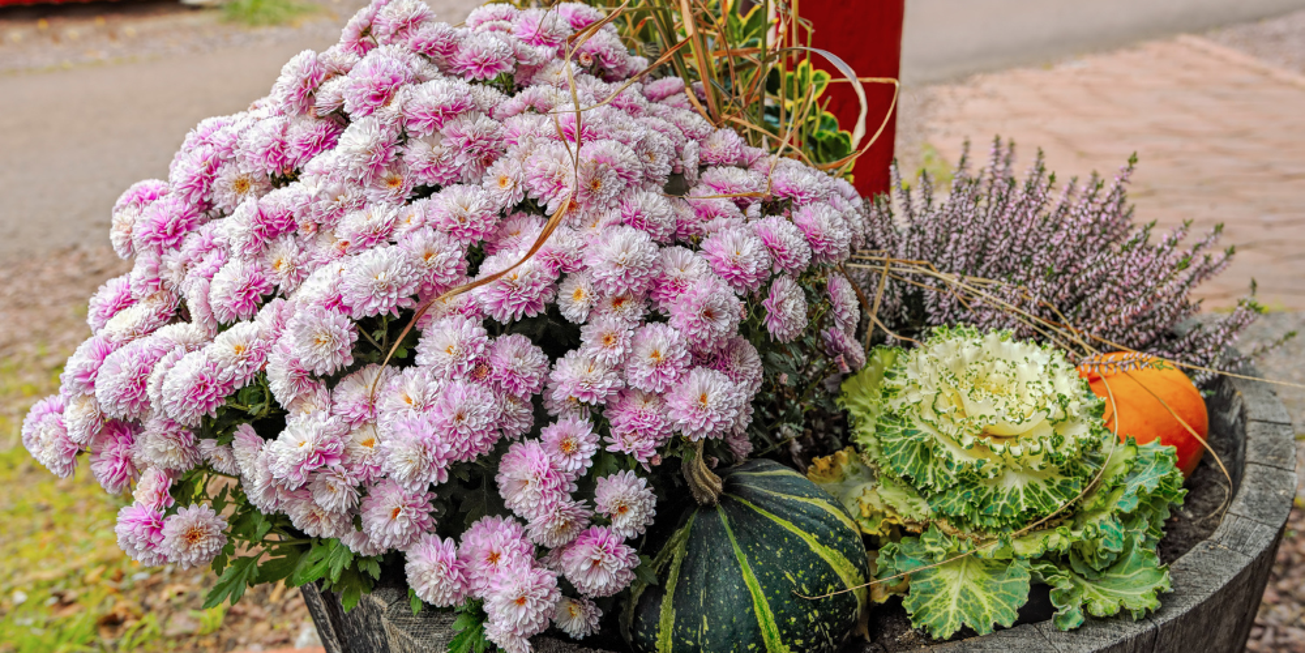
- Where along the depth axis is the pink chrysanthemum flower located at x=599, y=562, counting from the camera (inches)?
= 28.0
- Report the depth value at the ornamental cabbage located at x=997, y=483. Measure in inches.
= 32.5
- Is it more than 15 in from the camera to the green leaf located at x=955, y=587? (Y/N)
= Y
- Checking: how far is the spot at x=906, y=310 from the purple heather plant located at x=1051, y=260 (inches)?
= 4.8
